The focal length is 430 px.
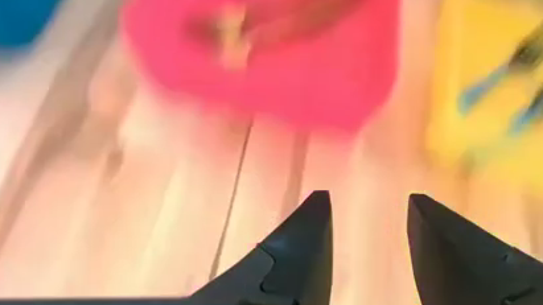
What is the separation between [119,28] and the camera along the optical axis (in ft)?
1.20

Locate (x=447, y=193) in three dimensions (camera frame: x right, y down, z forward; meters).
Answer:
(0.136, 0.032, 0.318)

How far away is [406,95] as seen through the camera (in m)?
0.36

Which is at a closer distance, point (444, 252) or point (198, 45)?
point (444, 252)

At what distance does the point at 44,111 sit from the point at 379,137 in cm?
24.5

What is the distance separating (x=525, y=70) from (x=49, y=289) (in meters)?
0.43

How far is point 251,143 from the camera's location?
1.060 feet

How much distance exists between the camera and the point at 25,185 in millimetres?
290

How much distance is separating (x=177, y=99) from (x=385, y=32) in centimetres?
17.6

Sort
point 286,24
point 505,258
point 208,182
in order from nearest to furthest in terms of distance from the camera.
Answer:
point 505,258
point 208,182
point 286,24

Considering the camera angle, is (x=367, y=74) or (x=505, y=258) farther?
(x=367, y=74)

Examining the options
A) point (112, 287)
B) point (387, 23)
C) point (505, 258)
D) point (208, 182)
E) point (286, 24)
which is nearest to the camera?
point (505, 258)

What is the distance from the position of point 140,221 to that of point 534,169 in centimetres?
30.3

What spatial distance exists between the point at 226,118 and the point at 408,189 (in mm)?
149

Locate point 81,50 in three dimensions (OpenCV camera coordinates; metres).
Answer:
(-0.145, -0.079, 0.350)

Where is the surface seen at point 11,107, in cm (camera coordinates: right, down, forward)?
(-17.6, -3.1, 31.7)

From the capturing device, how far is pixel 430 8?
16.98 inches

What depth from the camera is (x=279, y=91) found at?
0.940ft

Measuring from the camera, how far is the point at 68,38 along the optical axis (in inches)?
13.91

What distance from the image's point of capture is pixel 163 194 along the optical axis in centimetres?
29.6

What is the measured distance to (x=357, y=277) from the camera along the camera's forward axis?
0.28m

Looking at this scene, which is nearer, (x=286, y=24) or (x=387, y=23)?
(x=387, y=23)

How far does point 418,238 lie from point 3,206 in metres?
0.27
